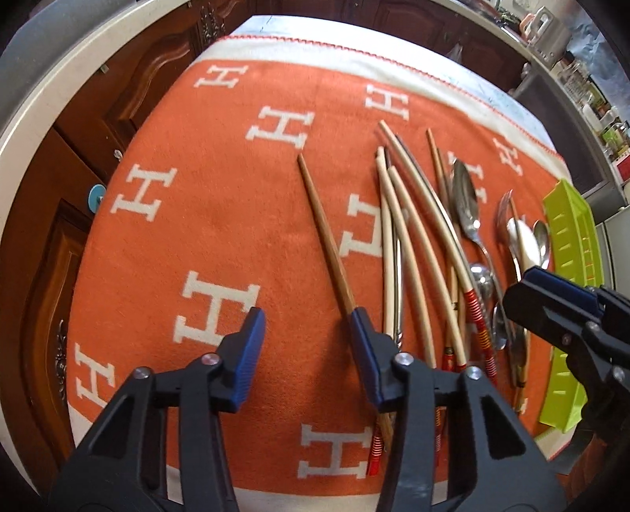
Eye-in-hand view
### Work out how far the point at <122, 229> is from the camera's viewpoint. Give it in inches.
5.4 inches

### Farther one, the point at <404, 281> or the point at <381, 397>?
The point at <404, 281>

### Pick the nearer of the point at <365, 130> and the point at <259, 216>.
The point at <259, 216>

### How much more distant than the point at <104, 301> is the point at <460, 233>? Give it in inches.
1.7 inches

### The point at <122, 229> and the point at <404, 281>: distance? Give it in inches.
7.9 inches

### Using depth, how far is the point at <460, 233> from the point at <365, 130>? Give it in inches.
4.6 inches

